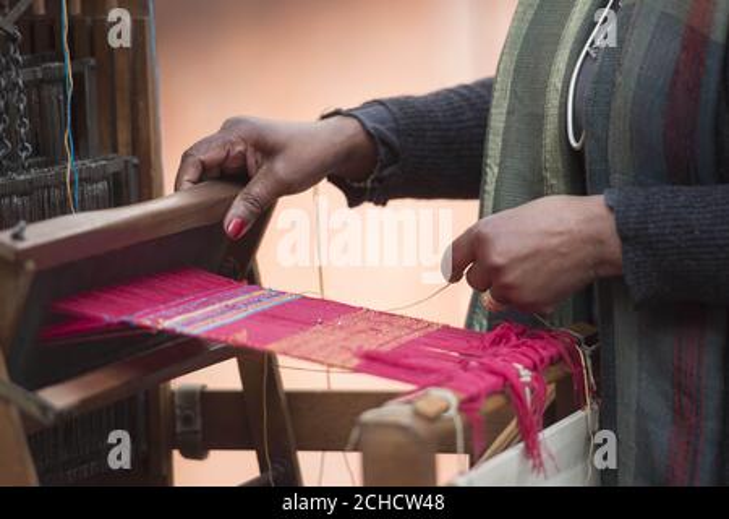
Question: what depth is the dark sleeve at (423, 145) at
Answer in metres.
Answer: 1.92

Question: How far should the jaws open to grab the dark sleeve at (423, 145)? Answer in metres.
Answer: 0.11

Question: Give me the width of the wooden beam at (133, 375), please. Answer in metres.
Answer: 0.03

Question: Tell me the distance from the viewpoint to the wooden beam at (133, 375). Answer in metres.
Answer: 1.59

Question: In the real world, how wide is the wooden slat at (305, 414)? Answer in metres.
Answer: 0.06

